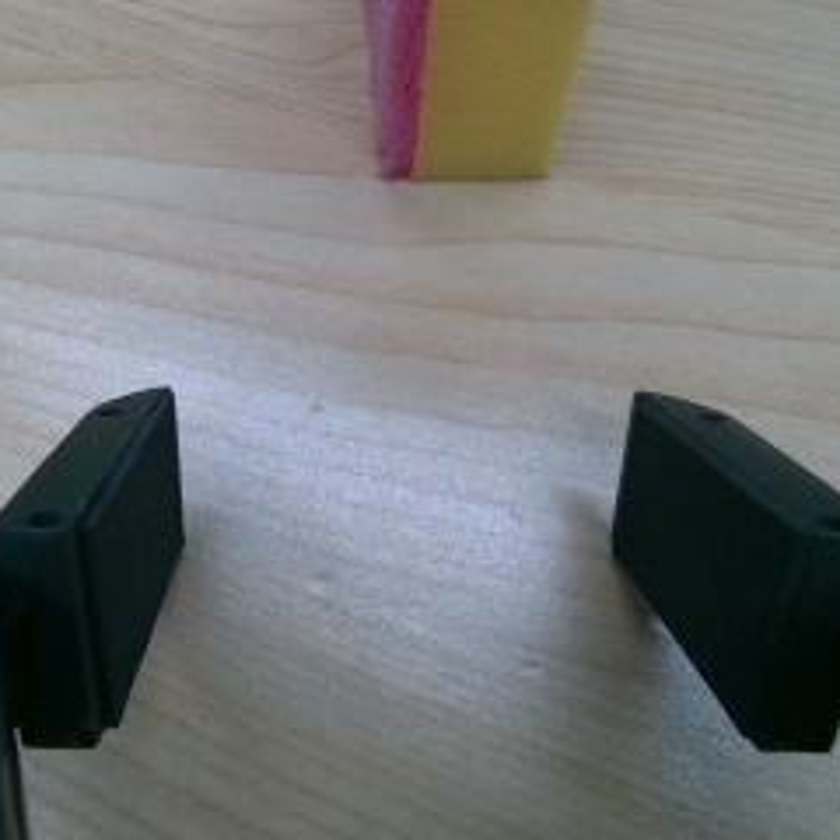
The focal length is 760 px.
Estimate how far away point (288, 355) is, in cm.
12.3
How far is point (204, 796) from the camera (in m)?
0.093
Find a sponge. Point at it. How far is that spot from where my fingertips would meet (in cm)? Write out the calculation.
Where the fingertips would meet: pixel (398, 464), depth ~ 11.2 cm
Sponge: pixel (470, 57), depth ~ 11.9 cm
Forward = object depth - fingertip depth = 11.9 - 11.2 = 0.7 cm
Right of the fingertips ~ 1.2 cm
Down from the fingertips ~ -6.3 cm
Straight-line distance = sqrt(forward**2 + right**2 + down**2) = sqrt(0.7**2 + 1.2**2 + (-6.3)**2) = 6.5 cm
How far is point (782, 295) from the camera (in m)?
0.130
